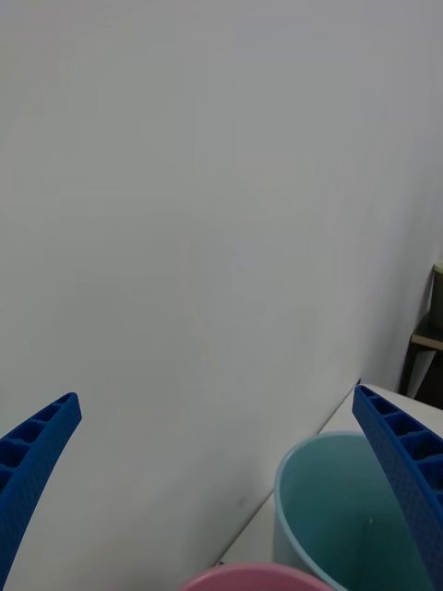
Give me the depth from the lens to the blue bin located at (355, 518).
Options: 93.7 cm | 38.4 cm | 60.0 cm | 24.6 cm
38.4 cm
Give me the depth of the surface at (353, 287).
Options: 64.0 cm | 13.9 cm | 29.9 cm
64.0 cm
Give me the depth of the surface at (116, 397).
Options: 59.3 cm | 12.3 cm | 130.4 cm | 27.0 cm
27.0 cm
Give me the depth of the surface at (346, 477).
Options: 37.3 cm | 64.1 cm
37.3 cm
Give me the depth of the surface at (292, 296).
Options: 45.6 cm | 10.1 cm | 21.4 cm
45.6 cm
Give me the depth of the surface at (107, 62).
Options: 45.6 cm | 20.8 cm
20.8 cm
